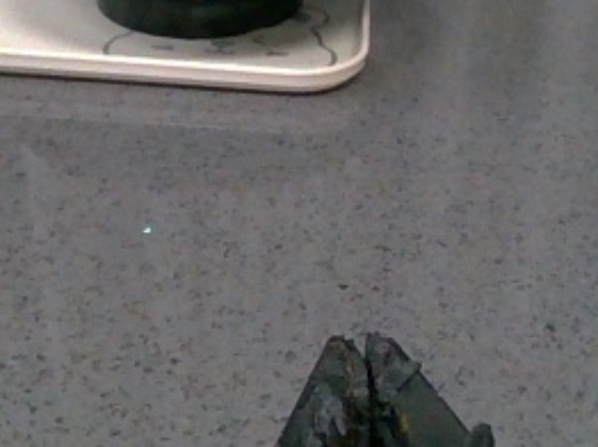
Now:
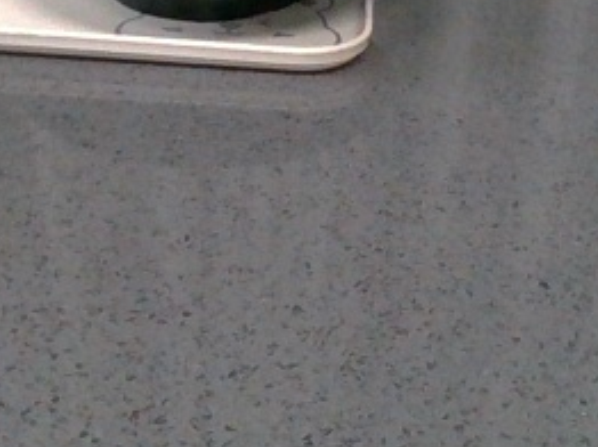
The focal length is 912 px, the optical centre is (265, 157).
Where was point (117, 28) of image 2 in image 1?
[105, 46]
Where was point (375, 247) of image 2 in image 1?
[373, 286]
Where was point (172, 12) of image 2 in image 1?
[162, 29]
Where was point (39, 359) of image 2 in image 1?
[17, 412]
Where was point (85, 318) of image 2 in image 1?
[66, 366]
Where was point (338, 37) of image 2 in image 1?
[334, 57]
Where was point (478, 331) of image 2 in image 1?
[481, 380]
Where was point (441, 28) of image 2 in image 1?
[440, 46]
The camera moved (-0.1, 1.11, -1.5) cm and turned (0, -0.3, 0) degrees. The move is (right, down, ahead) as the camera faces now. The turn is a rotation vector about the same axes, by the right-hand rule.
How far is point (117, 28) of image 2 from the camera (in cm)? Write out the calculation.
Same point in image 1: (105, 46)
Lens distortion: small
Without the rotation = (105, 46) rotated by (0, 0.3, 0) degrees = (110, 46)
Parallax in y = 46 - 28 = 18 px
Pixels from centre = 46 - 157 = -111 px
Depth = (focal length * move down - pixels from centre * move ahead) / parallax = (912 * 1.11 - (-111) * (-1.5)) / 18 = (1012.32 - 166.5) / 18 = 845.82 / 18 = 47.0 cm
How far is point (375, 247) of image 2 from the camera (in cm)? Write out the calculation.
Same point in image 1: (373, 286)
Lens distortion: small
Without the rotation = (373, 286) rotated by (0, 0.3, 0) degrees = (378, 286)
Parallax in y = 286 - 247 = 39 px
Pixels from centre = 286 - 157 = 129 px
Depth = (focal length * move down - pixels from centre * move ahead) / parallax = (912 * 1.11 - 129 * (-1.5)) / 39 = (1012.32 - (-193.5)) / 39 = 1205.82 / 39 = 30.9 cm
